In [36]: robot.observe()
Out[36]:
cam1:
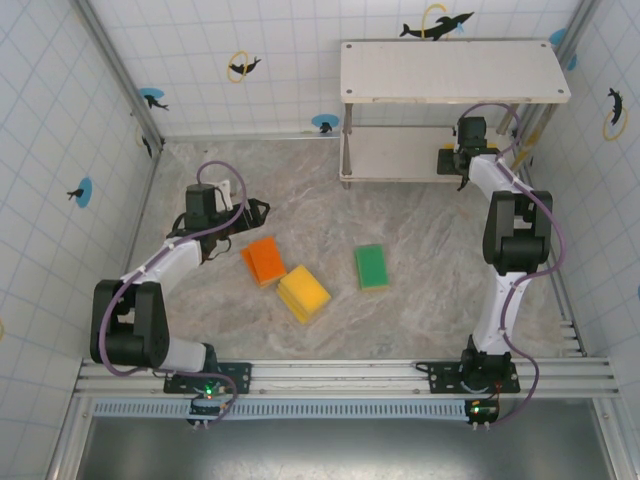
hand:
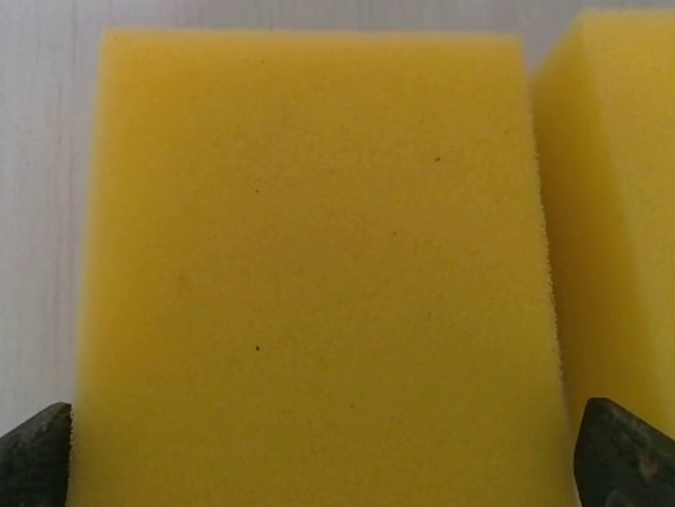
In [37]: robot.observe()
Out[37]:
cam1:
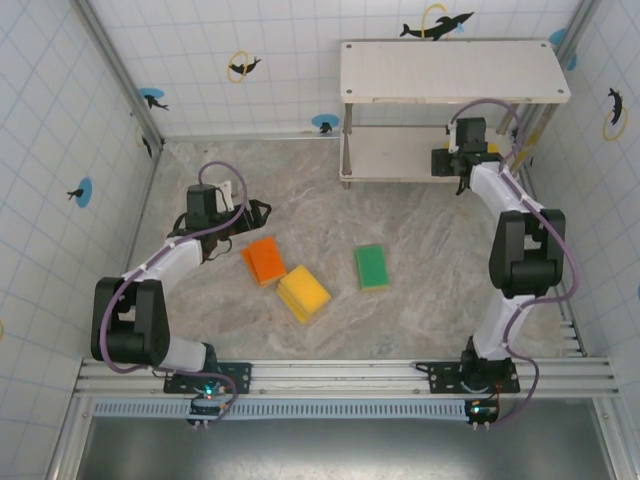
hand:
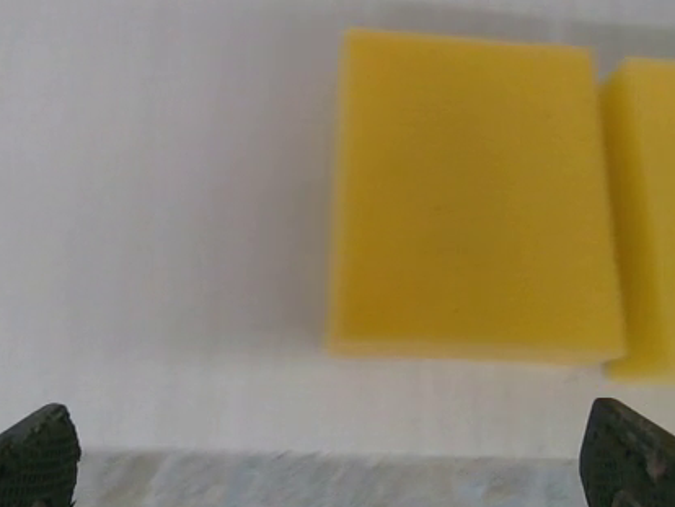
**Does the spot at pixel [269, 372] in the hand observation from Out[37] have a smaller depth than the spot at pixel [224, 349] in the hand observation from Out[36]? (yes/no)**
no

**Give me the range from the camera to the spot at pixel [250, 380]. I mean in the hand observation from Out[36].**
0.087 m

